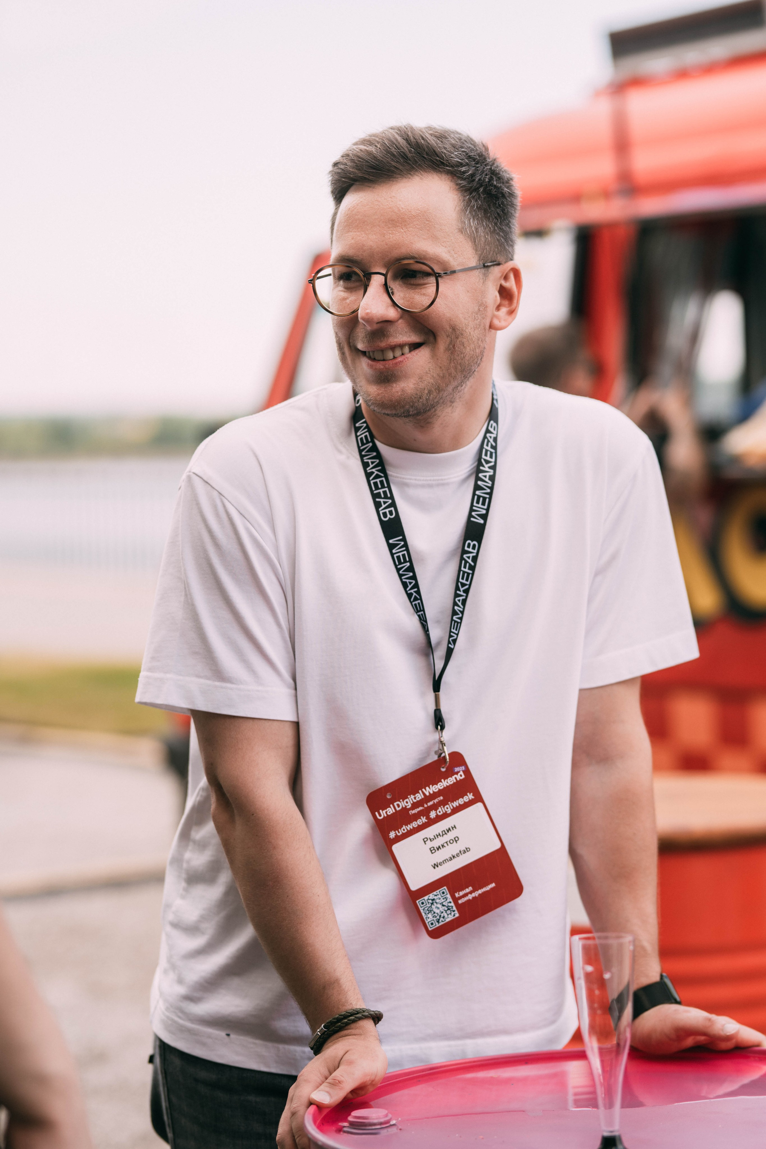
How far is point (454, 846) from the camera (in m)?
2.498
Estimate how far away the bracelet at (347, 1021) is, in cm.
236.0
